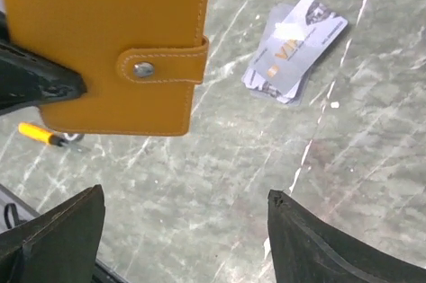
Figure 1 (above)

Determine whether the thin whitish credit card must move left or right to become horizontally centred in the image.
left
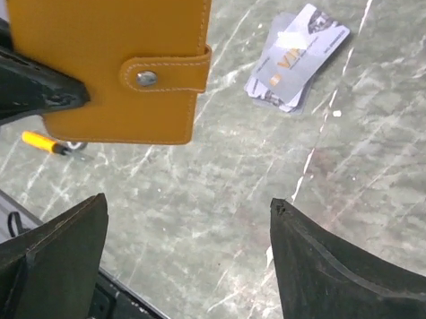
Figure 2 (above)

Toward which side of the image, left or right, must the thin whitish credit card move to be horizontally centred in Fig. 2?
left
